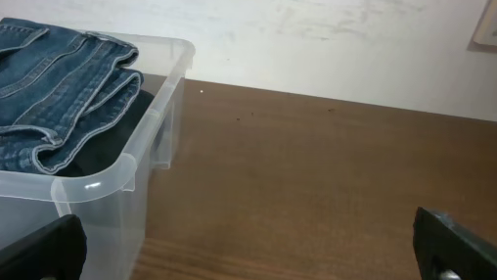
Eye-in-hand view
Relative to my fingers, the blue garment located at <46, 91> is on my left.
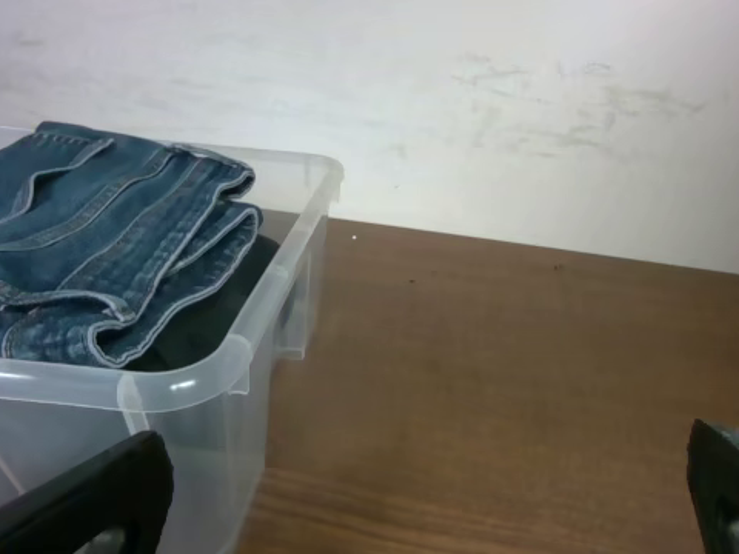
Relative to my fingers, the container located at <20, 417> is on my left.
